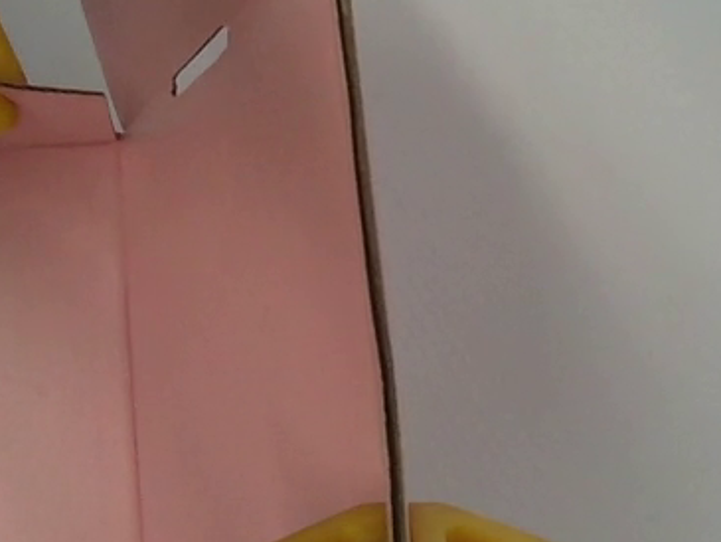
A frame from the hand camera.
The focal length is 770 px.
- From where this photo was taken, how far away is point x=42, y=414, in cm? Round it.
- 18 cm
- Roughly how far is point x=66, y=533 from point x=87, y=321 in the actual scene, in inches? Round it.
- 2 in
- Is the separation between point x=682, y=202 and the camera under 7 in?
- No
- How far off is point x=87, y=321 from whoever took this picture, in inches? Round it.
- 7 in
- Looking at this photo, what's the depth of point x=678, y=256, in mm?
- 285 mm
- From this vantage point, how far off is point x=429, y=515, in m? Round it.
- 0.09 m
